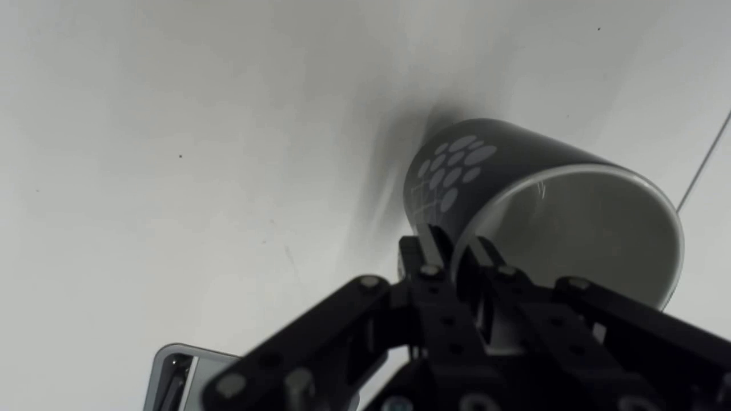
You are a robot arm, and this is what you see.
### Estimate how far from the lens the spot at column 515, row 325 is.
10.5 centimetres

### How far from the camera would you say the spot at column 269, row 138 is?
27.6 centimetres

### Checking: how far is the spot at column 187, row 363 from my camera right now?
32.4 centimetres

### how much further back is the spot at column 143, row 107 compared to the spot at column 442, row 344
17.6 centimetres

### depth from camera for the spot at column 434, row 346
9.0 centimetres

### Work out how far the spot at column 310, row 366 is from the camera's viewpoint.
9.1 centimetres

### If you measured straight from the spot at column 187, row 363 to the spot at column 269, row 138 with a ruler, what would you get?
18.8 centimetres

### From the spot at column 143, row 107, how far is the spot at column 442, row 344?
25.5 centimetres

